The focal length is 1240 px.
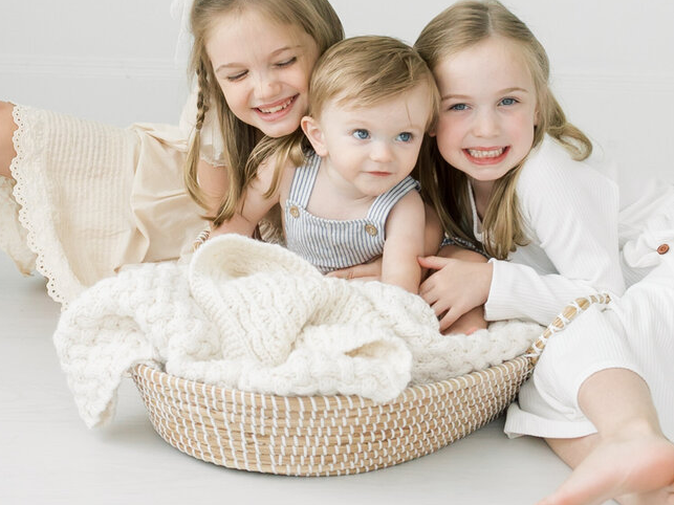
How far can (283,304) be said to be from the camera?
1323 mm

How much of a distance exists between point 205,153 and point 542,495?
28.8 inches

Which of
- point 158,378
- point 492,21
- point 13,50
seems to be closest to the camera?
point 158,378

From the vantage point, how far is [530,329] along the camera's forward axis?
4.80ft

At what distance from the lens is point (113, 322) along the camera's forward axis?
1.39m

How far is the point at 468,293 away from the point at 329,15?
453 millimetres

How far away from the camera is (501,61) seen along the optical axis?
5.00 feet

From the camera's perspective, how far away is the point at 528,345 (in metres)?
1.45

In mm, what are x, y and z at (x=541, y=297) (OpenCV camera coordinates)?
(240, 52, 1459)

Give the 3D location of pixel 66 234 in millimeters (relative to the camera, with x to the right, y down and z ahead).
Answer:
(-386, -26, 1762)

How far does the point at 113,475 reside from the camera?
51.5 inches

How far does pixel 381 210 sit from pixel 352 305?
246 mm

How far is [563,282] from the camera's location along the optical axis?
1471mm

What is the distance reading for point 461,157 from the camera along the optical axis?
5.13 feet

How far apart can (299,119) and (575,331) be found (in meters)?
0.49

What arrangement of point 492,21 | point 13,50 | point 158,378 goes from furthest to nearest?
point 13,50 → point 492,21 → point 158,378

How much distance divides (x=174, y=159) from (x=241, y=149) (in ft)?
0.45

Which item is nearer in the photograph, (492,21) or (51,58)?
(492,21)

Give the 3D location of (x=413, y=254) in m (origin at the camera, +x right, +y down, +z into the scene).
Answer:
(0.10, 0.00, 1.55)

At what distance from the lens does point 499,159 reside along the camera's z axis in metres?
1.55

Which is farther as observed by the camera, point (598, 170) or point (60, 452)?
point (598, 170)

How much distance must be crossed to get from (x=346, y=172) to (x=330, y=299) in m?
0.23
